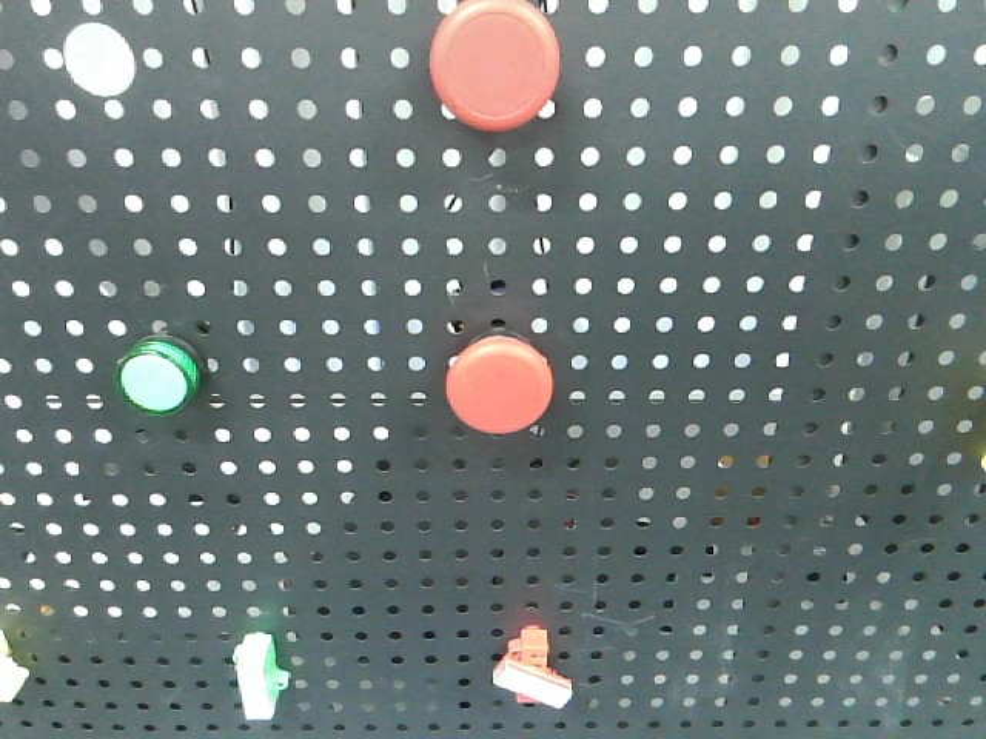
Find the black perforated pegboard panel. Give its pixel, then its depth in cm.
(650, 402), 30.0 cm
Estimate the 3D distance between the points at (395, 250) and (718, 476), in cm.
16.4
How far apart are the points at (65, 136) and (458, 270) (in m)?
0.139
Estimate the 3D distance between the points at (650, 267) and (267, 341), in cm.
14.6
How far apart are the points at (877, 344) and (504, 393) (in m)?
0.147
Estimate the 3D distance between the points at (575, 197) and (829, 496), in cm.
17.4
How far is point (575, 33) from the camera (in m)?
0.243
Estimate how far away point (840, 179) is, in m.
0.263
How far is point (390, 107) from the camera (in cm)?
25.2
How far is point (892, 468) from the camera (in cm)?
31.9
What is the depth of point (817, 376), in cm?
29.9
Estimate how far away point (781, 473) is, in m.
0.320
